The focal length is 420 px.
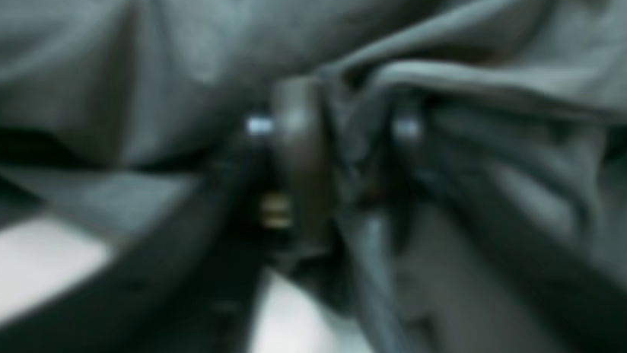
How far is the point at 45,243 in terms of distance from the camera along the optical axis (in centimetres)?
17.6

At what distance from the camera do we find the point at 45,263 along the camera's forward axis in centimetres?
17.8

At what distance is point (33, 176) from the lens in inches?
5.80

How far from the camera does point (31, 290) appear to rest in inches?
7.18

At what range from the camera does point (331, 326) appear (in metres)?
0.175

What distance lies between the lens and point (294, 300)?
0.570ft

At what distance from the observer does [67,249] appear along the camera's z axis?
0.573 ft

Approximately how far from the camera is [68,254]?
17.5 centimetres
